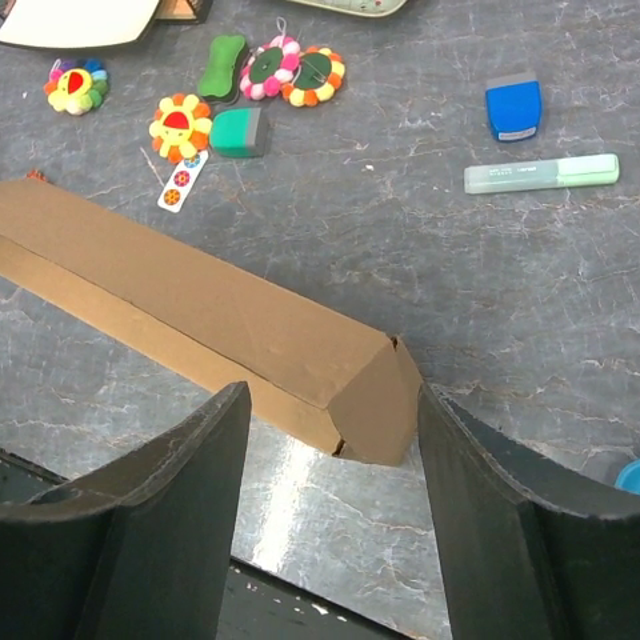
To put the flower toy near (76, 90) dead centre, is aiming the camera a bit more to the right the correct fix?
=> no
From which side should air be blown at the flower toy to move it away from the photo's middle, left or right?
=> right
